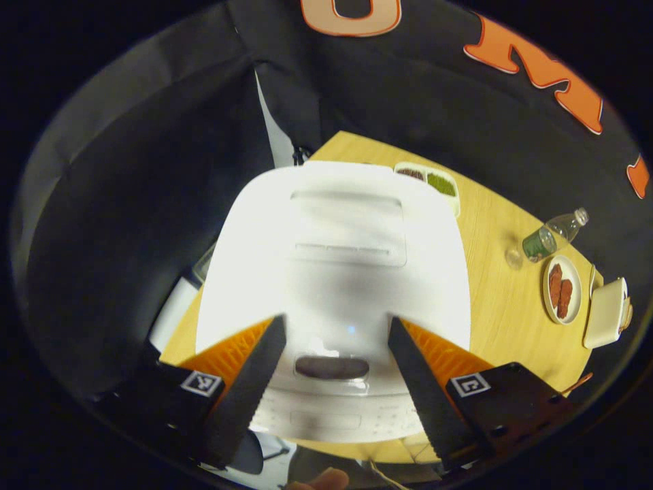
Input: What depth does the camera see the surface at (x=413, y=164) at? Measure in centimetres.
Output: 49.0 cm, roughly.
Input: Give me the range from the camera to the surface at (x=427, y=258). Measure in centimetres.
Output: About 18.1 cm from the camera.
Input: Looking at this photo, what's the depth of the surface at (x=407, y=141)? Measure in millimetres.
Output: 515 mm from the camera.
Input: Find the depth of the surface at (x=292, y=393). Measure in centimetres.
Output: Approximately 13.4 cm.
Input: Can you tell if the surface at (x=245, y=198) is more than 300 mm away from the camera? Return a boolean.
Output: False
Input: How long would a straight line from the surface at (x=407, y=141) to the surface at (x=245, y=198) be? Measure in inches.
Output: About 20.3 in, straight-line.
